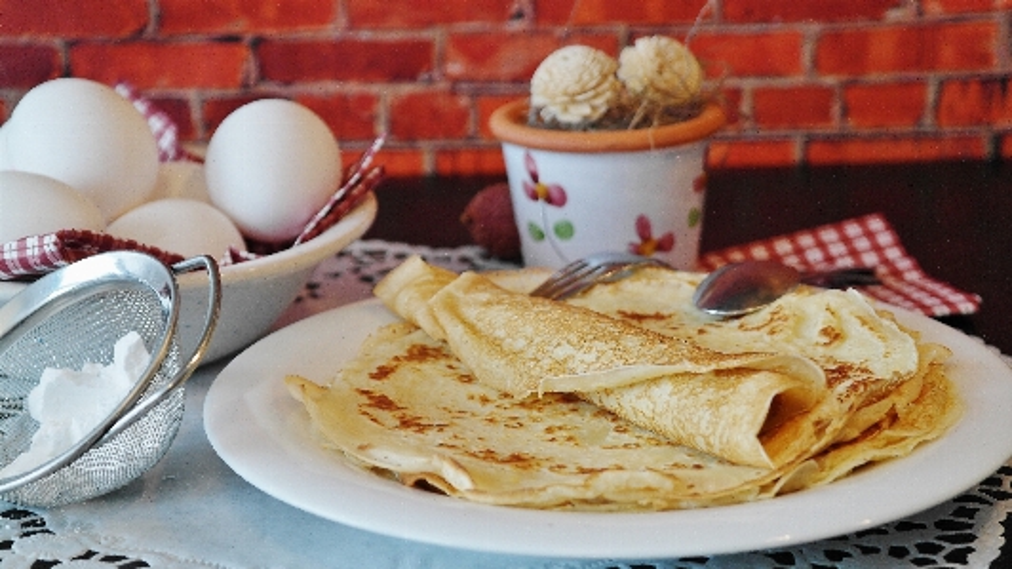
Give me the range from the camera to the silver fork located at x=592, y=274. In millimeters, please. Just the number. 681
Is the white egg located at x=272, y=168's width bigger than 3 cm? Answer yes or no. Yes
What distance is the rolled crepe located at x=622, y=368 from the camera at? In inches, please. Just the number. 22
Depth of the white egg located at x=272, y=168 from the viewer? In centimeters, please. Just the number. 69
